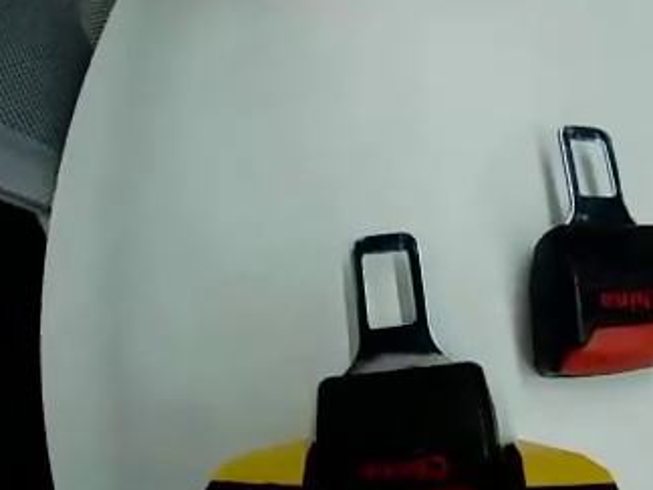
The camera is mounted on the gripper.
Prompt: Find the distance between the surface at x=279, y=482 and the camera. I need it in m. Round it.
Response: That's 0.09 m.

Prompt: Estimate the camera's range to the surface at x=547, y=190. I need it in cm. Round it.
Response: The surface at x=547, y=190 sits about 14 cm away.

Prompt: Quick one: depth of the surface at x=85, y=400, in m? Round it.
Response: The surface at x=85, y=400 sits about 0.14 m away.

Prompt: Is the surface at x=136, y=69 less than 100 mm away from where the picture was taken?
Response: No

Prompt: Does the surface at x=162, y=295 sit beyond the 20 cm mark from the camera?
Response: No

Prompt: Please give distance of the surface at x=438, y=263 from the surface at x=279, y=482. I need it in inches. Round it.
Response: Somewhere around 3 in.

